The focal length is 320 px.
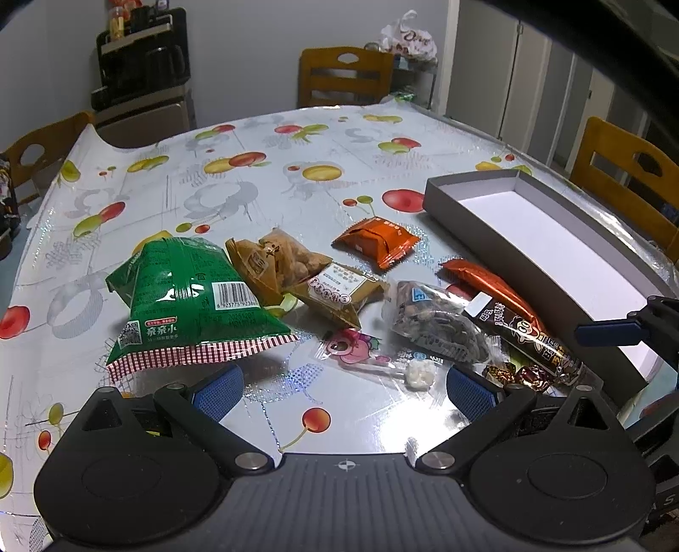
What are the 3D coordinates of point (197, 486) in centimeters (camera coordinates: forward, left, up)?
(4.7, 2.8, -3.7)

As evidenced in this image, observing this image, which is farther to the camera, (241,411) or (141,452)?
(241,411)

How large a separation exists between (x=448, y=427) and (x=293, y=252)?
17.7cm

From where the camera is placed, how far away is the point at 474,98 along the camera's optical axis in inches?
85.72

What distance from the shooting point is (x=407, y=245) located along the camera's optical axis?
289 millimetres

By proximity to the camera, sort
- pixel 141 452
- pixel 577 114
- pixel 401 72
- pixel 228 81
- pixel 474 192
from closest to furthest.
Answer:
pixel 141 452 < pixel 474 192 < pixel 228 81 < pixel 401 72 < pixel 577 114

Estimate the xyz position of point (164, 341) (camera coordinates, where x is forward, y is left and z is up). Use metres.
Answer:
(0.153, 0.101, -0.028)

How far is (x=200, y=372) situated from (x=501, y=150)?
0.573 m

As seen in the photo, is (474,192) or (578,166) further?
(578,166)

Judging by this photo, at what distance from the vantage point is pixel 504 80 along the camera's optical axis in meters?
1.852

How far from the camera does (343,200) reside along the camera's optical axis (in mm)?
367

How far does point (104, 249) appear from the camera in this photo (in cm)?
29.6

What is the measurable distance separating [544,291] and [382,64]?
1.284 m

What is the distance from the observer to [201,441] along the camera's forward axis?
64 millimetres

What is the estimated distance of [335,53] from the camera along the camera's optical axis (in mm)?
1125

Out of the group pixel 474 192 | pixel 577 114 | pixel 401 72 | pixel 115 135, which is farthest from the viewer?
pixel 577 114

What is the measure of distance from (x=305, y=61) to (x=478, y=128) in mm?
1781

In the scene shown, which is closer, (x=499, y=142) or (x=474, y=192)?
(x=474, y=192)

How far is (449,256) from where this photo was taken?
30.2 centimetres

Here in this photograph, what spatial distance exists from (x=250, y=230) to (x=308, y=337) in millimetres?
153

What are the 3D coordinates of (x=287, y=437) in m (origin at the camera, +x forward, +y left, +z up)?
(0.176, 0.036, -0.089)

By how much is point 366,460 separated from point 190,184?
450 mm

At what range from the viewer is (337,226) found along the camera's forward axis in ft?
1.080
